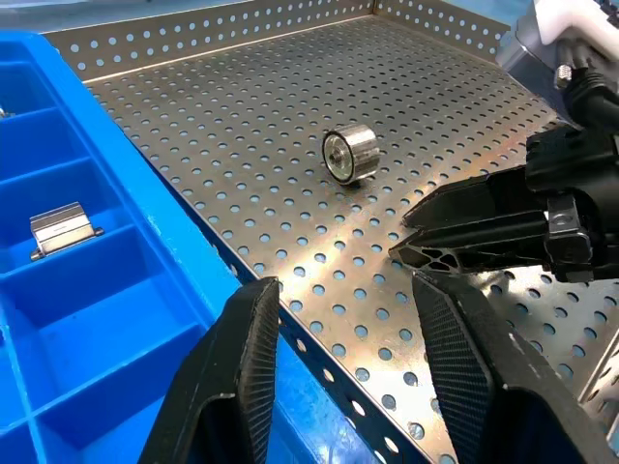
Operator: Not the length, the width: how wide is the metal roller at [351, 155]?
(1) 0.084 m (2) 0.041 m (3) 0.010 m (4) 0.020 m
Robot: 2
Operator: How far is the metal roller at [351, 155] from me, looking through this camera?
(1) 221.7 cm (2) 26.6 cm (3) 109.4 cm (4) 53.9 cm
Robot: 2
